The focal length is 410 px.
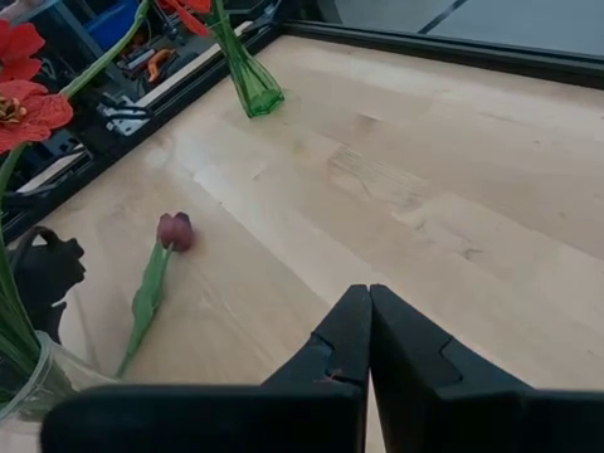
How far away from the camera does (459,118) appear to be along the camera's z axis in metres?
0.392

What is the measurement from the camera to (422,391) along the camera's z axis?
0.061m

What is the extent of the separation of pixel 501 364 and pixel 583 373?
0.043 meters

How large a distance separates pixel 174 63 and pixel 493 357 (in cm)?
202.3

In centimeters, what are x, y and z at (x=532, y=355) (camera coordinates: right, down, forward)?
(13.8, 7.7, 23.1)

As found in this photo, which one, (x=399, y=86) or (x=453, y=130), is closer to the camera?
(x=453, y=130)

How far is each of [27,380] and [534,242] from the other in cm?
31.0

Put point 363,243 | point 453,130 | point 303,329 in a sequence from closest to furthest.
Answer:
point 303,329 → point 363,243 → point 453,130

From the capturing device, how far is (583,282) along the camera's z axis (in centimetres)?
24.3

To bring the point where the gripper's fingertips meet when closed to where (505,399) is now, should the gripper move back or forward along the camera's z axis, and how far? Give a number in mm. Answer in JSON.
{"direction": "back", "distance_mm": 69}

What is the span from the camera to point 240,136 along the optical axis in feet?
1.856

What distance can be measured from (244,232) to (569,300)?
29.4 centimetres

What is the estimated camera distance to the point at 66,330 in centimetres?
45.1

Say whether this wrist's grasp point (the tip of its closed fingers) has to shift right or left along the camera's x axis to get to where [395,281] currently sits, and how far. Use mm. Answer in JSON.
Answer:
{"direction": "right", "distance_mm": 53}

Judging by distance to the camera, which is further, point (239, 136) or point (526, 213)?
point (239, 136)

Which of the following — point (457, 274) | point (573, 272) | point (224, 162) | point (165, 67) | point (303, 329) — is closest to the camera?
point (573, 272)

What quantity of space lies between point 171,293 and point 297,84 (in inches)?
13.68

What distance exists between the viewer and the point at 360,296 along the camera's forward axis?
9.5 cm

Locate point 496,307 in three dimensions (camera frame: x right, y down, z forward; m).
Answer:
(0.129, 0.054, 0.259)

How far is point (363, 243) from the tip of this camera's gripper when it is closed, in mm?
240

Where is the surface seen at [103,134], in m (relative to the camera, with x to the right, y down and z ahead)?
(-0.318, -0.149, 0.677)

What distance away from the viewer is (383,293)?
96 mm

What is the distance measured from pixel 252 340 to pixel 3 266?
0.188 metres

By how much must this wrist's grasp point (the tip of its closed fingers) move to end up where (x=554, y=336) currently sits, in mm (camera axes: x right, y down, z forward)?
(133, 47, 124)

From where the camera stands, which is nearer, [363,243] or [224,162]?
[363,243]

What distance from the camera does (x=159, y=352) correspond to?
0.368 metres

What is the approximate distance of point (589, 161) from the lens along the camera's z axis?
0.296 meters
